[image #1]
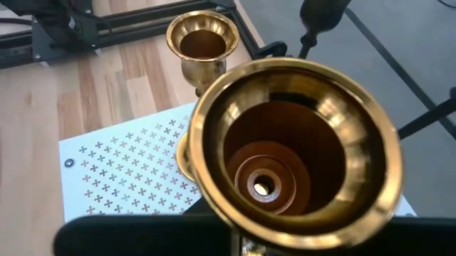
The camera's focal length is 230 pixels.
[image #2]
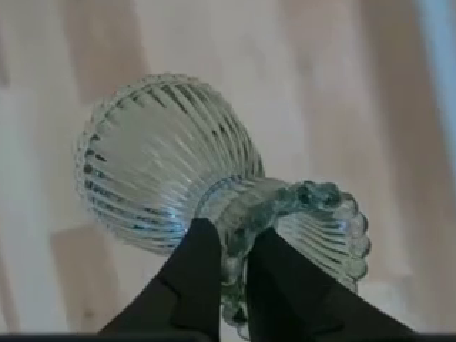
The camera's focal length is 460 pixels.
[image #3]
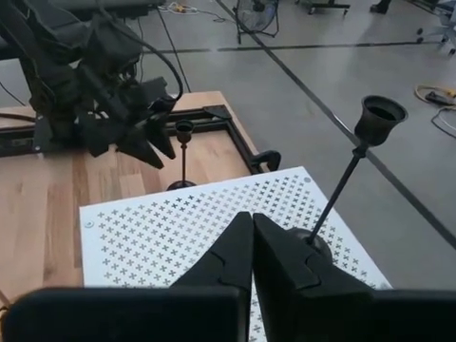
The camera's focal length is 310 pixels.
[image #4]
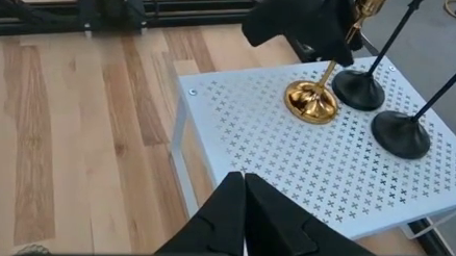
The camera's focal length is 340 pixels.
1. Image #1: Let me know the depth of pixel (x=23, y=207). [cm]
35.6 cm
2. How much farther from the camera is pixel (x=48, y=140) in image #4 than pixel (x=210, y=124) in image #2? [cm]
34.9 cm
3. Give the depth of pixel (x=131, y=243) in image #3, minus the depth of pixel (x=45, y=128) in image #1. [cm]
-7.0 cm
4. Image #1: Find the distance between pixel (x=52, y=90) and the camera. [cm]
45.4 cm
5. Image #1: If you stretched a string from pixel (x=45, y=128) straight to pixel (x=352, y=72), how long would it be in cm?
174.7 cm
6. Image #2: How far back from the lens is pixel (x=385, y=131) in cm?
28.9 cm
